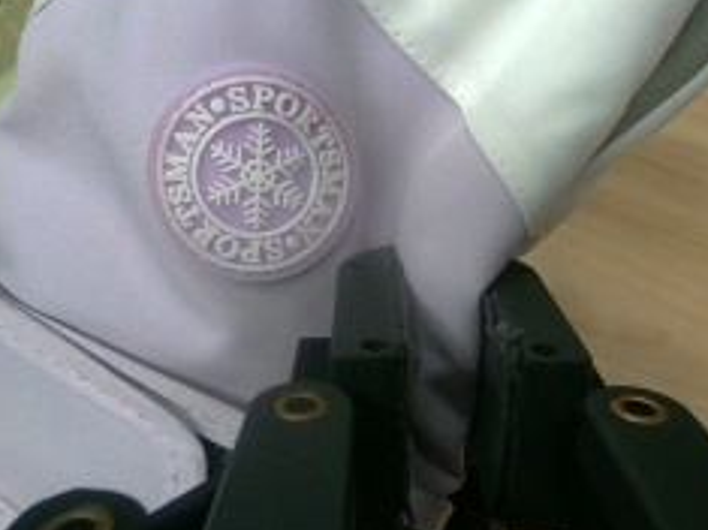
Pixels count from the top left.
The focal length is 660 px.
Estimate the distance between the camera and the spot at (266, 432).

6.7 centimetres

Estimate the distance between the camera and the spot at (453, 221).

9.5 centimetres

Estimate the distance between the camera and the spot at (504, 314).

8.7 centimetres

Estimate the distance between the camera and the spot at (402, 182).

9.8 centimetres

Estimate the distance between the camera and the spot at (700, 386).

23.2 centimetres

